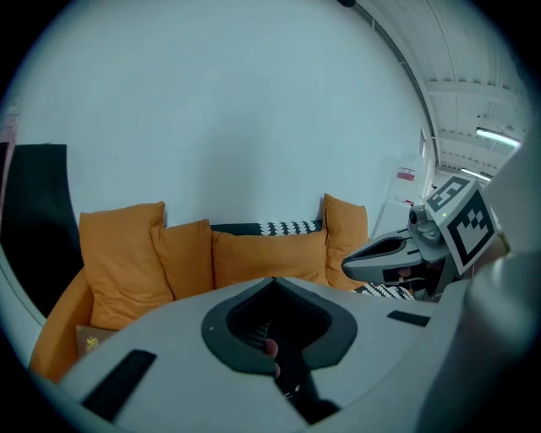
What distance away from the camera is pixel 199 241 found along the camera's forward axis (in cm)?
36.7

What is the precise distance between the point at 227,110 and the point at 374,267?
0.58 metres

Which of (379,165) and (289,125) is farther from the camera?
(379,165)

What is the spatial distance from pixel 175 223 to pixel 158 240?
0.14m

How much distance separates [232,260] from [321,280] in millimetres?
396

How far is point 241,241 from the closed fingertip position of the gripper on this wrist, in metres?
0.33

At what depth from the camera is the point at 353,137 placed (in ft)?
2.02

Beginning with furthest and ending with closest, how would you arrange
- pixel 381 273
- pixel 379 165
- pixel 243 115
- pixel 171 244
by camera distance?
pixel 379 165 > pixel 243 115 > pixel 171 244 > pixel 381 273

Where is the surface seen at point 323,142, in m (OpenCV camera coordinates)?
(0.255, -0.364, 0.557)

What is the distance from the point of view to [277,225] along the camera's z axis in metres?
0.59

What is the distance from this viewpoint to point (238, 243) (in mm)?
416

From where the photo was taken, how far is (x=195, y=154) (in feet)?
1.27

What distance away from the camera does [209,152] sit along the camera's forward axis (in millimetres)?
404

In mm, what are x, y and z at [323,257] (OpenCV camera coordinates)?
(241, 195, 557)

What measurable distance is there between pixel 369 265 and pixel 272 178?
1.567 feet

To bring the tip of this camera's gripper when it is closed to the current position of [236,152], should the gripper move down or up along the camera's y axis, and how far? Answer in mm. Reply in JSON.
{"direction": "up", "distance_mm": 290}

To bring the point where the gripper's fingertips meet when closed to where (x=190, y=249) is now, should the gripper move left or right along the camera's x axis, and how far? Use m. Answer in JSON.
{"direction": "left", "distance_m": 0.258}

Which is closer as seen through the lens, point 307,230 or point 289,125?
point 289,125

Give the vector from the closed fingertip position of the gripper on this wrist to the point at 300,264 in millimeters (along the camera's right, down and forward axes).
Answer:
(102, 133, 356)

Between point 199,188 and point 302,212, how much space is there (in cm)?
49.4

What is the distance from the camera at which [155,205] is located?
0.34 metres

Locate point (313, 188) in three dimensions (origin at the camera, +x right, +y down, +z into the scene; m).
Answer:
(0.213, -0.143, 0.630)

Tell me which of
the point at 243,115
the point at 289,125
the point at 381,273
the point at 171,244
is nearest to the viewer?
the point at 381,273

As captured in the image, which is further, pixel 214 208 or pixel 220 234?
pixel 214 208

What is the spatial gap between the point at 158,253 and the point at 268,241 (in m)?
0.37

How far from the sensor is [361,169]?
732 millimetres

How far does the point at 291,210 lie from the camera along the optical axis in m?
0.63
